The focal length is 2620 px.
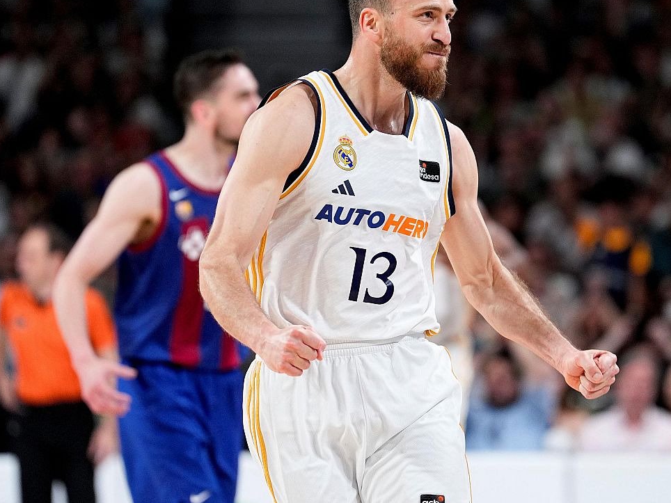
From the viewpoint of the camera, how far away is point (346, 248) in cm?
848

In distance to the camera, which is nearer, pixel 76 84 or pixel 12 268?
pixel 12 268

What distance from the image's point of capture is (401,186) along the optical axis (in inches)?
340

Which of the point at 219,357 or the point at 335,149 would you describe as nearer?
the point at 335,149

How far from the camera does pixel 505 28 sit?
3215cm

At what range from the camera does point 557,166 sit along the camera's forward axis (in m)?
28.0

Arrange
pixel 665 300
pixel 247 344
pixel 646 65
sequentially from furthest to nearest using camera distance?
1. pixel 646 65
2. pixel 665 300
3. pixel 247 344

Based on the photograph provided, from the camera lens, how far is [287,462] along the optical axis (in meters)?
8.31

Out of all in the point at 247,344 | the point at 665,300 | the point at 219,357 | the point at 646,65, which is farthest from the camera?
the point at 646,65

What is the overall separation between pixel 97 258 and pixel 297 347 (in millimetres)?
4810

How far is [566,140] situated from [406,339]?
20.1 meters

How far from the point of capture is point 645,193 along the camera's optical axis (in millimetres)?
26630

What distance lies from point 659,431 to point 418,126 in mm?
9889

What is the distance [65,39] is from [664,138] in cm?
744

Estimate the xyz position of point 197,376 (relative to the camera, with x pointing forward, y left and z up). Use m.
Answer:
(12.04, 0.63, -0.58)

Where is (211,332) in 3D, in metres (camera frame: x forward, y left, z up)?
(12.10, 0.57, -0.37)

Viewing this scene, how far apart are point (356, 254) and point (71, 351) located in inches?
148

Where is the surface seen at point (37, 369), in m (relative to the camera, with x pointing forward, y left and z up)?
(15.59, 1.77, -0.70)

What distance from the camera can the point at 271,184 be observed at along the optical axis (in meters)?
8.26

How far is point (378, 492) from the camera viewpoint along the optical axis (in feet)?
27.1

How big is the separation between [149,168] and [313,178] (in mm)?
3947

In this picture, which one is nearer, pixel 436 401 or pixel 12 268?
pixel 436 401

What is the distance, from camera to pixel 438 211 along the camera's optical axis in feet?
29.4
